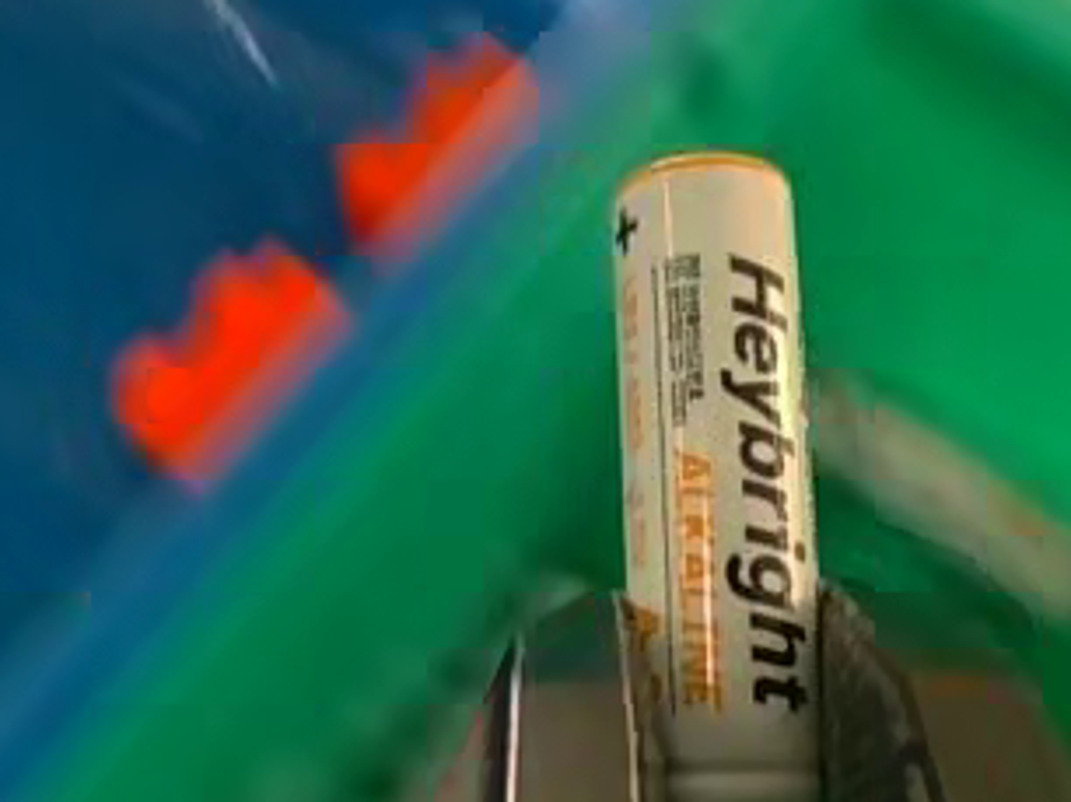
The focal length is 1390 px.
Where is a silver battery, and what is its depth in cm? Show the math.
Pixel: (712, 485)
Edges: (625, 489), (810, 483)
Size in pixels = sqrt((810 - 625)^2 + (489 - 483)^2) = 185 px
Real size ≈ 1.4 cm
Depth = focal length * real size / size in pixels = 1390 * 1.4 / 185 = 10.5 cm
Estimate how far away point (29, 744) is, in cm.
10.9
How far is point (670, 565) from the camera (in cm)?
9.6
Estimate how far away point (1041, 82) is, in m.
0.14
